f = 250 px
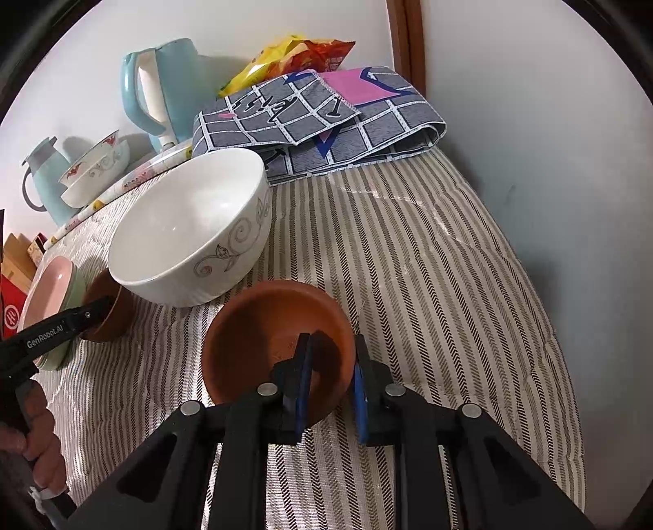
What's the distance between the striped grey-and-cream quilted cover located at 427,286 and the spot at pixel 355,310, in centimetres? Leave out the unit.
4.7

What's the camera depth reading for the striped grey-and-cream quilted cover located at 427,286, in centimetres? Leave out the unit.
14.5

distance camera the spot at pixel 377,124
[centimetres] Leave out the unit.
21.0

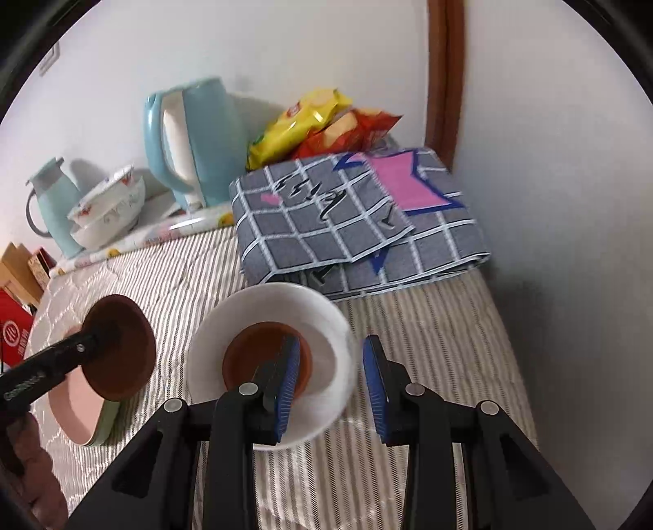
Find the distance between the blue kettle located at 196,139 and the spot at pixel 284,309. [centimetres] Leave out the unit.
27.1

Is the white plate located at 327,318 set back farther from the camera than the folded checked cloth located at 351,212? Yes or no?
No.

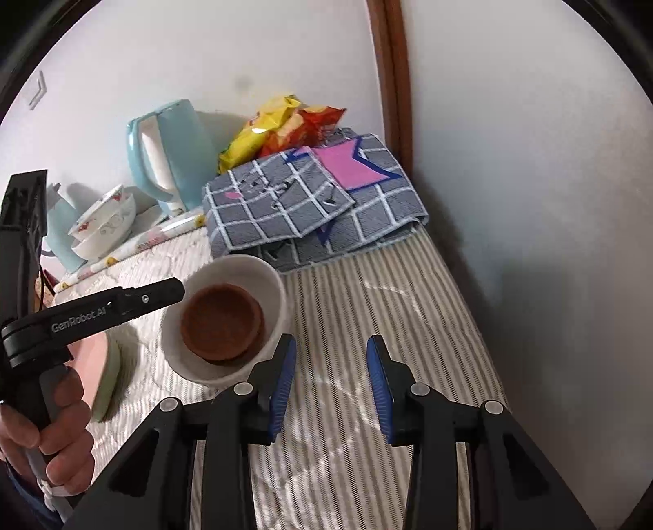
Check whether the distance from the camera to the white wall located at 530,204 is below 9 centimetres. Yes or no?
No.

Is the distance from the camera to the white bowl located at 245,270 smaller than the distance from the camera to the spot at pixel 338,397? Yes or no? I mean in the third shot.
No.

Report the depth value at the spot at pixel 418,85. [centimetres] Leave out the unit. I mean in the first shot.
38.4

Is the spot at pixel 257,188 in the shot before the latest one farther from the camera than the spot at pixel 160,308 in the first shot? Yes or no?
Yes.

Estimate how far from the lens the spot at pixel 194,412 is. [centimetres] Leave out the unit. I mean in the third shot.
6.7

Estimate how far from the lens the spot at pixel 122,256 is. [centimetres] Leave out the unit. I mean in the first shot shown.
12.5

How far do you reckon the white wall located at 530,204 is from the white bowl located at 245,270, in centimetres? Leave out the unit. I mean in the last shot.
31.9

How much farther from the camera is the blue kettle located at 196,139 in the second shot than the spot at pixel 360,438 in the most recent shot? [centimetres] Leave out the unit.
10.1

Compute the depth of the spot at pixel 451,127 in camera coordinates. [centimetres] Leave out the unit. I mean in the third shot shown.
31.5

